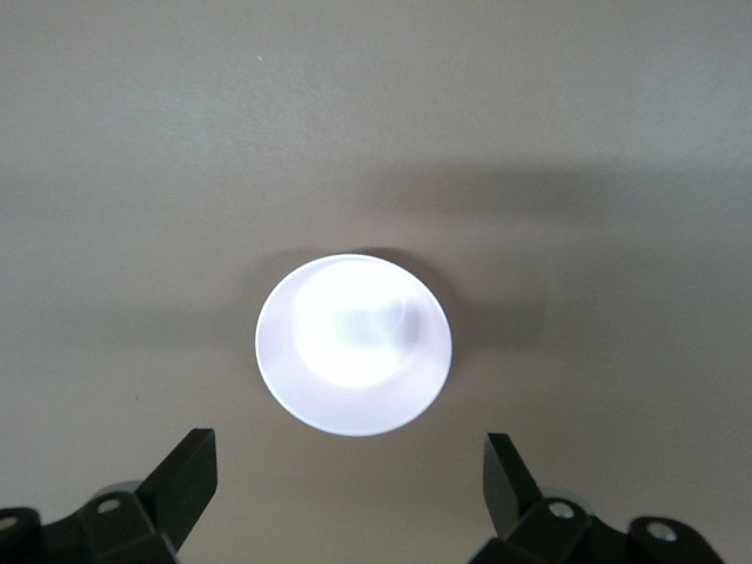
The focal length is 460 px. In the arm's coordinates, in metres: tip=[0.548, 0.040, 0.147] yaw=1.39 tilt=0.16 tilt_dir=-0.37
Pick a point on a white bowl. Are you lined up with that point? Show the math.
White bowl: pixel (354, 337)
Going straight down, the gripper lands at: (371, 322)
Offset right in the image ≈ -0.012 m
Offset up in the image ≈ -0.011 m
Image right, in the arm's axes = (cos(yaw), sin(yaw)) = (cos(1.39), sin(1.39)) = (0.180, 0.984)
Image up, in the arm's axes = (-sin(yaw), cos(yaw)) = (-0.984, 0.180)
Move = offset right * image right + offset up * image up = -0.012 * (0.180, 0.984) + (-0.011) * (-0.984, 0.180) = (0.009, -0.014) m
Goal = tip + move = (0.548, 0.040) + (0.009, -0.014) = (0.557, 0.026) m
Length of the move = sqrt(0.009^2 + (-0.014)^2) = 0.017 m
Lined up (within 0.02 m)? 0.017 < 0.02, so yes
